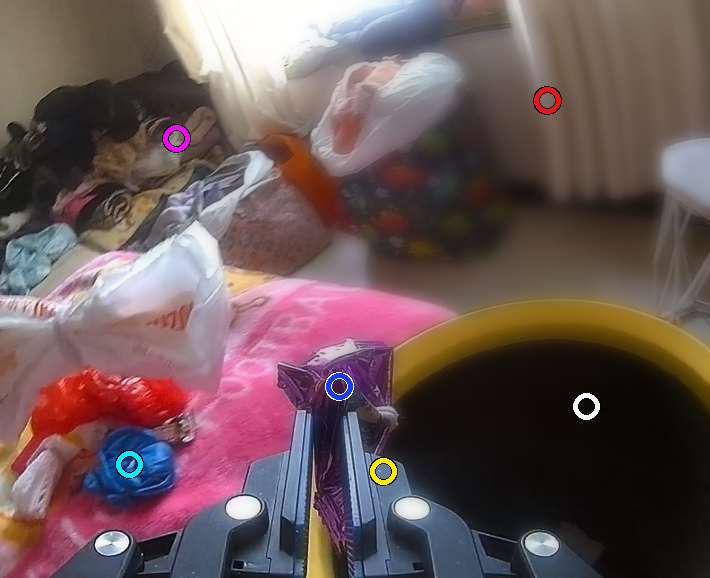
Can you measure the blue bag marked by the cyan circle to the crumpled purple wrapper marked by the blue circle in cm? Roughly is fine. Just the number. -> 24
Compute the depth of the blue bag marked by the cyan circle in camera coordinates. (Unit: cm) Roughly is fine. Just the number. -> 27
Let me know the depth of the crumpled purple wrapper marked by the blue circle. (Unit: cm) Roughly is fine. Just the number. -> 12
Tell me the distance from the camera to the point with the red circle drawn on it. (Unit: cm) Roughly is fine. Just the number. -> 100
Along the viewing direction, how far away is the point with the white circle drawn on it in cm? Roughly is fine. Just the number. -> 26
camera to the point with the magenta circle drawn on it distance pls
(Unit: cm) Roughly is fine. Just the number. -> 164
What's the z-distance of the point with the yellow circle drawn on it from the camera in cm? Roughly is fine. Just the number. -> 9
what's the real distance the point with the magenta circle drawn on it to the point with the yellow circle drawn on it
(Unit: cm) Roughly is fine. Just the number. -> 188
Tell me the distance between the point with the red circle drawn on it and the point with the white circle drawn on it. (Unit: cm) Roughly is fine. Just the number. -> 102
